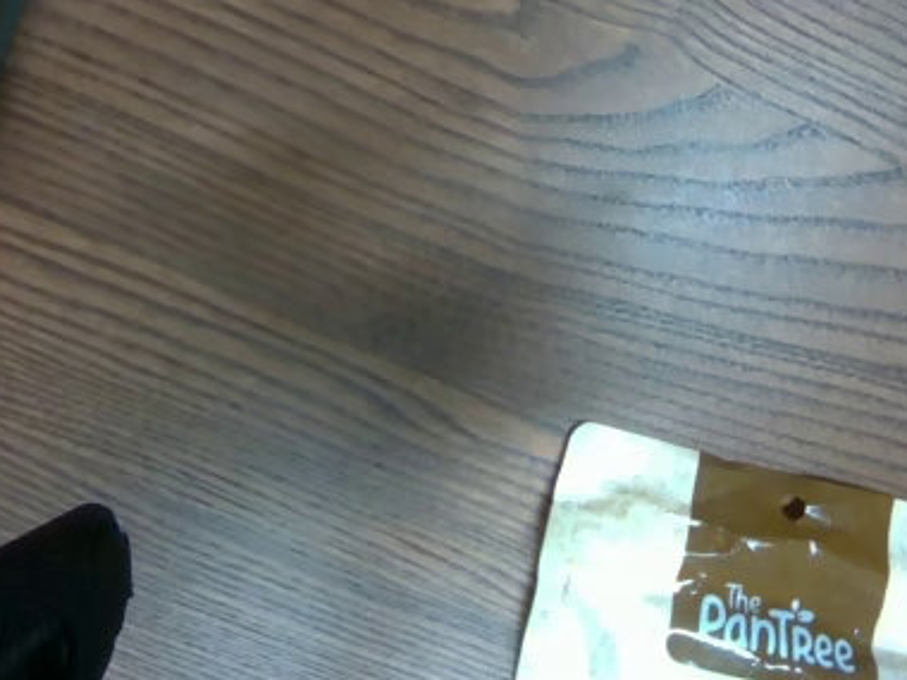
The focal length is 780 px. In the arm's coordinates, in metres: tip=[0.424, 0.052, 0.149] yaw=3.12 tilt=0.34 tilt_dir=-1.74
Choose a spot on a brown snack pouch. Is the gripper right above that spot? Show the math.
Brown snack pouch: at (741, 576)
Going straight down, the gripper lands at: (495, 323)
Offset right in the picture: about 0.085 m
Offset up in the picture: about -0.088 m
Picture right, in the arm's axes = (cos(yaw), sin(yaw)) = (cos(3.12), sin(3.12)) = (-1.000, 0.022)
Picture up, in the arm's axes = (-sin(yaw), cos(yaw)) = (-0.022, -1.000)
Move = offset right * picture right + offset up * picture up = 0.085 * (-1.000, 0.022) + (-0.088) * (-0.022, -1.000) = (-0.083, 0.090) m
New position = tip + move = (0.424, 0.052) + (-0.083, 0.090) = (0.341, 0.142) m
Distance to move = sqrt((-0.083)^2 + 0.090^2) = 0.122 m
Lined up (within 0.02 m)? 0.122 >= 0.02, so no
